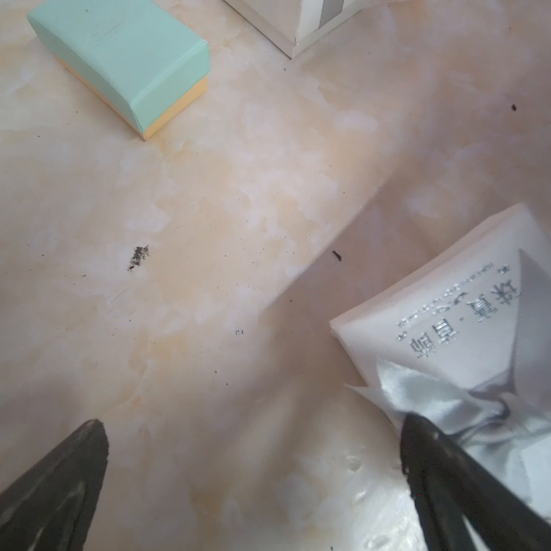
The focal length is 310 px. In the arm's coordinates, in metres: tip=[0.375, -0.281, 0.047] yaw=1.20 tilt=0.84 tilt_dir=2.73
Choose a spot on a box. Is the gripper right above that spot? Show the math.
Box: at (126, 48)
Going straight down, the gripper lands at: (248, 424)
Error right in the picture ≈ -0.060 m
Error up in the picture ≈ 0.157 m
Picture right, in the arm's axes = (cos(yaw), sin(yaw)) = (cos(1.20), sin(1.20)) = (0.362, 0.932)
Picture up, in the arm's axes = (-sin(yaw), cos(yaw)) = (-0.932, 0.362)
Move = error right * picture right + error up * picture up = -0.060 * (0.362, 0.932) + 0.157 * (-0.932, 0.362) = (-0.168, 0.001) m
Goal = tip + move = (0.375, -0.281) + (-0.168, 0.001) = (0.207, -0.280) m
Distance to move = sqrt((-0.168)^2 + 0.001^2) = 0.168 m
Lined up (within 0.02 m)? 0.168 >= 0.02, so no
